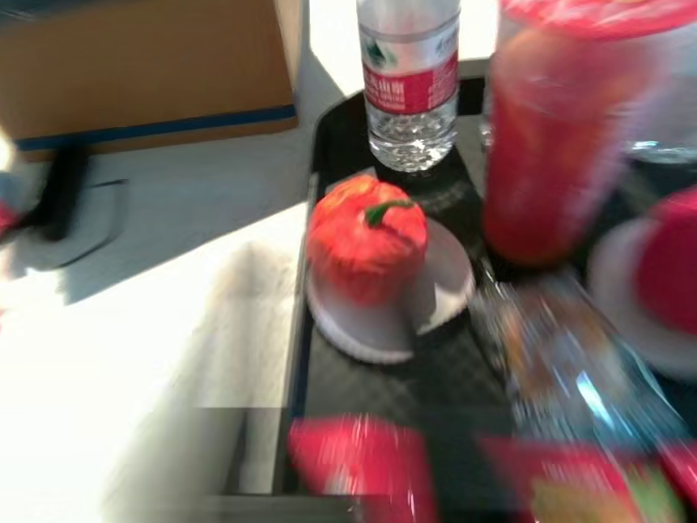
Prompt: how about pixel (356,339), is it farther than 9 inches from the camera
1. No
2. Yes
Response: 2. Yes

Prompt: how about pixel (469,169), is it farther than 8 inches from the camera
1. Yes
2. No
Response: 1. Yes

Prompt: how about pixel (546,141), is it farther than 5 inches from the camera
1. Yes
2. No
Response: 1. Yes

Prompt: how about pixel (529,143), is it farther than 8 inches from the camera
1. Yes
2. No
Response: 1. Yes

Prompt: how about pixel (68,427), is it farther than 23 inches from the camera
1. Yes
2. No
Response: 2. No

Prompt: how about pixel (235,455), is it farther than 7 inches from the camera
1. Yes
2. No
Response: 1. Yes

